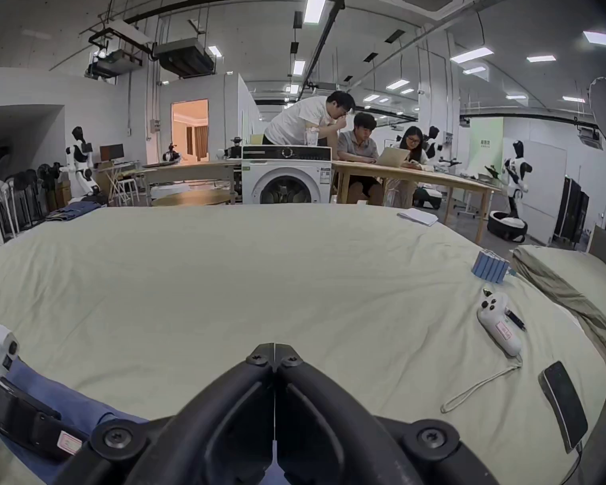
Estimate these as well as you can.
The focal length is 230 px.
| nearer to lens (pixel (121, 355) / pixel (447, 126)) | pixel (121, 355) |
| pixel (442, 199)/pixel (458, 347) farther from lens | pixel (442, 199) |
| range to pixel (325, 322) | 32 cm |
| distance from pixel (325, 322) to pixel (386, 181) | 220 cm |
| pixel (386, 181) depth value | 222 cm |
